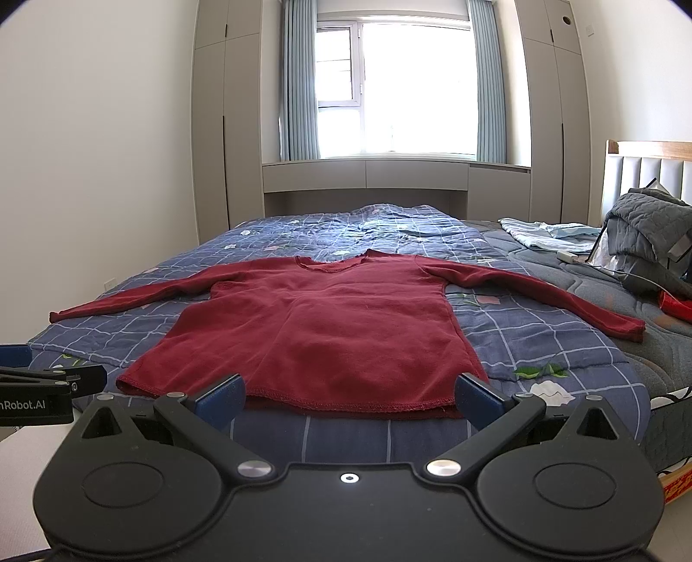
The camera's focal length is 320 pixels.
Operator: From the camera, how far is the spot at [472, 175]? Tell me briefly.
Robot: It's roughly 6.4 ft from the lens.
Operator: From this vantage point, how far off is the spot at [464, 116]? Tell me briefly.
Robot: Looks like 7.6 ft.
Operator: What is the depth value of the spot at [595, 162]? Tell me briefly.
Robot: Depth: 5.6 ft.
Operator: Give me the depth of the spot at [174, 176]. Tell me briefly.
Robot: Depth: 6.1 ft.
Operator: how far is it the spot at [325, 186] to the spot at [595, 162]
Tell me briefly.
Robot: Around 6.6 ft, point to point.
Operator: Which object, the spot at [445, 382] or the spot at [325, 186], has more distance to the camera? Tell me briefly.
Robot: The spot at [325, 186] is further.
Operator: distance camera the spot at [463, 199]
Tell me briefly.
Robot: Roughly 6.7 ft from the viewpoint.
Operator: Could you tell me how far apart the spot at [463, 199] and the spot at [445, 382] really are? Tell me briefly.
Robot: I get 6.7 ft.
